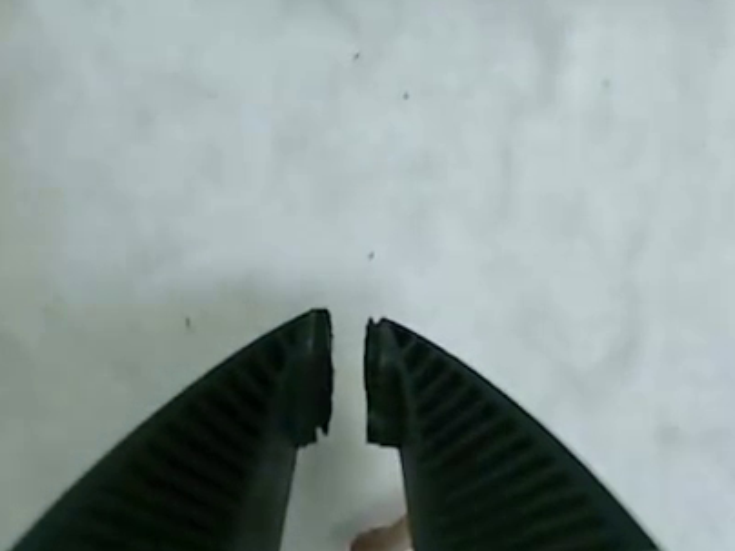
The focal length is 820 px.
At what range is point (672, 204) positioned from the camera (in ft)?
0.510

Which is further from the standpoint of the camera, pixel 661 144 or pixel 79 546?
pixel 661 144

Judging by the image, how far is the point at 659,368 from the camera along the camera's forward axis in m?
0.154

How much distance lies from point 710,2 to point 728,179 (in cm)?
3.4

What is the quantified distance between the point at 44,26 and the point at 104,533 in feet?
0.353

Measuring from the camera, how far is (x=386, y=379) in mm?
121

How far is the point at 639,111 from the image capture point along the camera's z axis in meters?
0.156

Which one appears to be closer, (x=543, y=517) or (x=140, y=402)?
(x=543, y=517)

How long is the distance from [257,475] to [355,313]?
56mm

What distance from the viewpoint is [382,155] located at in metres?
0.157

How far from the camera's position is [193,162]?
157mm

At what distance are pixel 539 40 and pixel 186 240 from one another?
0.256 ft

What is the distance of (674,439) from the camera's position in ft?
0.502

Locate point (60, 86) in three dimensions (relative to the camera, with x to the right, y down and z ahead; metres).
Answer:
(-0.059, -0.036, 0.159)

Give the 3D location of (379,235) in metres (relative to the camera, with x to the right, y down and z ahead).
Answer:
(0.002, -0.008, 0.156)

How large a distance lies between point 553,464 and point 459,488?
0.50 inches

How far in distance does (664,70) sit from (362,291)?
0.073 meters

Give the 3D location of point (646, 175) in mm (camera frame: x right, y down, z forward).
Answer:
(54, -19, 156)

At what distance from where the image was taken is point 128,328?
0.155m

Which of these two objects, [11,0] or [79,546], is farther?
[11,0]

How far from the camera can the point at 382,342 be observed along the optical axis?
12.4 cm
